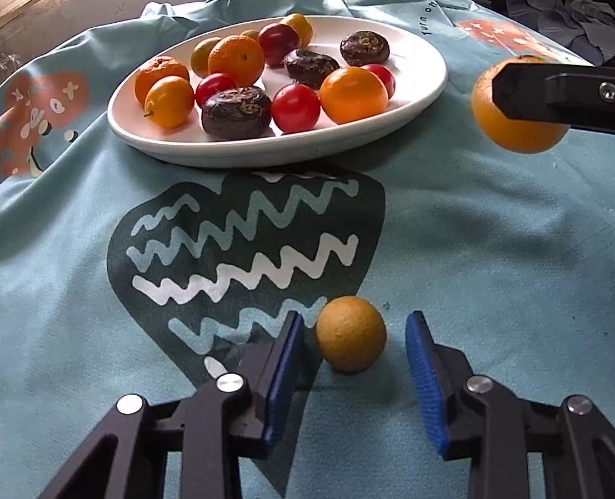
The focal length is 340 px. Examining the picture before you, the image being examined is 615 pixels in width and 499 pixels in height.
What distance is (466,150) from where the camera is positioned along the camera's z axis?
0.607 ft

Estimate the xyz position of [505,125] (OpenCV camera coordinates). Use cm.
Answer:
(6.5, -4.1, 9.4)

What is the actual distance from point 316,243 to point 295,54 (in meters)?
0.164

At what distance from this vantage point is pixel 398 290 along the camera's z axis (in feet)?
0.462

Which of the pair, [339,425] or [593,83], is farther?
[339,425]

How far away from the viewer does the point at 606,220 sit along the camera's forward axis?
0.144 meters

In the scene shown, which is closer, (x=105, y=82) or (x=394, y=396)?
(x=394, y=396)

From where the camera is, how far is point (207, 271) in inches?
5.97

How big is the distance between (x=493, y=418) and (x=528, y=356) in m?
0.075

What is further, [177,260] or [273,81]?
[273,81]

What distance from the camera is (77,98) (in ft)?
0.836

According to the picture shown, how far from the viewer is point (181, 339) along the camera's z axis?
0.436 feet

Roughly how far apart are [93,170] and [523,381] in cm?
28.1

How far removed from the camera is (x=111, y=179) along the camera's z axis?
0.652ft

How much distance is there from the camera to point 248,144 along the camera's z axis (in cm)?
14.5

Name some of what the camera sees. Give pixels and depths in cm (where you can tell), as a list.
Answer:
- white oval plate (409, 102)
- light blue patterned cloth (520, 269): 13.8 cm
- small brownish-yellow round fruit (351, 334): 11.1 cm

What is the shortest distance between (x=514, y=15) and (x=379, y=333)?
1.179m

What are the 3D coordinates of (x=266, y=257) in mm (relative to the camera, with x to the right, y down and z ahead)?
(-19, 4, 154)
